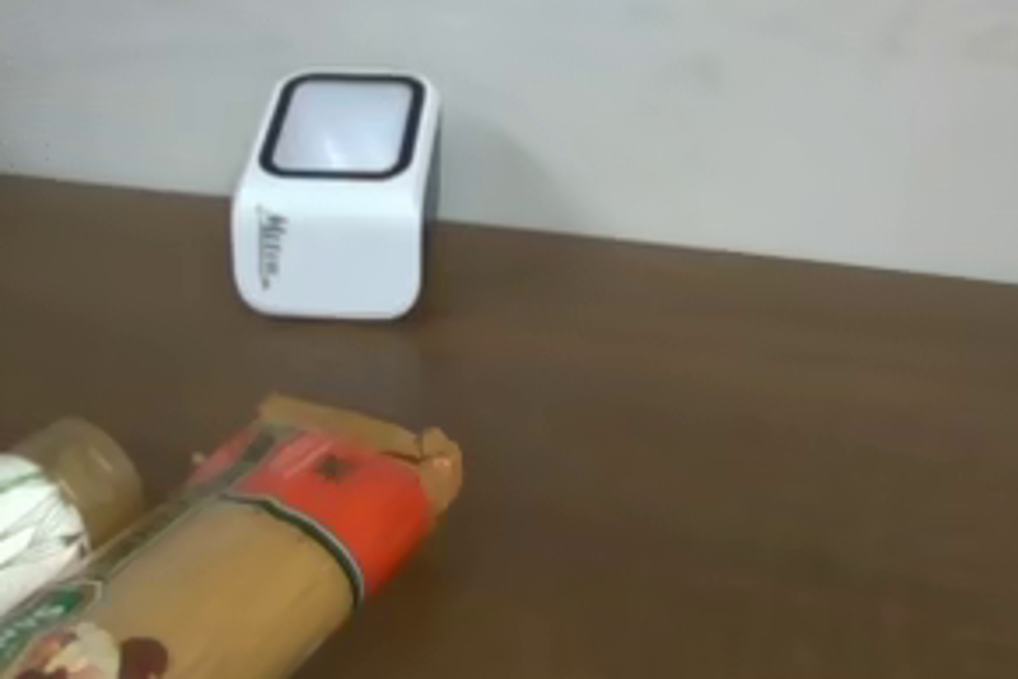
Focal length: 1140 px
Input: which one is more distant the spaghetti pack at pixel (194, 631) or the scanner at pixel (337, 201)
Output: the scanner
Input: narrower than 17 centimeters, the scanner at pixel (337, 201)? (Y/N)
Output: Y
